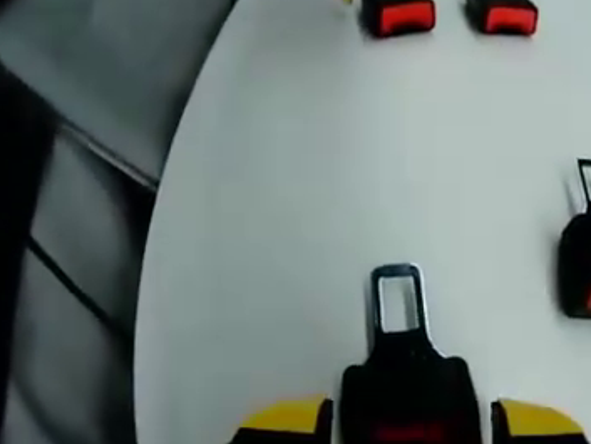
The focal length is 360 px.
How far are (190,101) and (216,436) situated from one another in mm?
241

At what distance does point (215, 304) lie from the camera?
0.574ft

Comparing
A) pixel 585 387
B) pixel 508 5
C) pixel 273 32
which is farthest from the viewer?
pixel 273 32

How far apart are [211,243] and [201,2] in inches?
13.49

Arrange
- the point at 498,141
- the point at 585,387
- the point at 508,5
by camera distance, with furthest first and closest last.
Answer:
the point at 508,5 → the point at 498,141 → the point at 585,387

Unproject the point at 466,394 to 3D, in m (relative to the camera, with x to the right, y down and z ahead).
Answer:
(0.058, 0.062, 0.105)

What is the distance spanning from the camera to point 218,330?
0.549 ft

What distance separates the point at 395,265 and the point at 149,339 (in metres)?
0.137

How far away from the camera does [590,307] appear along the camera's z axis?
4.23 inches

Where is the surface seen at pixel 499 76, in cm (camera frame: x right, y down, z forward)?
(13.6, -10.8, 20.5)

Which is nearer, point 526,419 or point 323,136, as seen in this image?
point 526,419

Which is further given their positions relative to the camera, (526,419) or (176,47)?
(176,47)

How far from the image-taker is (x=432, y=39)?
0.794 feet

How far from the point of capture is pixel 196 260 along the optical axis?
7.54 inches

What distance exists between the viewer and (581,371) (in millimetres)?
106

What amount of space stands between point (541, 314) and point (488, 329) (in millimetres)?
27

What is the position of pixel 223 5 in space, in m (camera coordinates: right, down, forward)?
(-0.115, -0.283, 0.406)

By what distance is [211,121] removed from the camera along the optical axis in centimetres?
25.0

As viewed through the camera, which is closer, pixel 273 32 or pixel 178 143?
pixel 178 143

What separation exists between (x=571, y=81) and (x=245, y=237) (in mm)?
252

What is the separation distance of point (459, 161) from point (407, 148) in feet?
0.100

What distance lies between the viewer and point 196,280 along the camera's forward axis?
185 mm

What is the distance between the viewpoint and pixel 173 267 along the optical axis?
19.5 centimetres
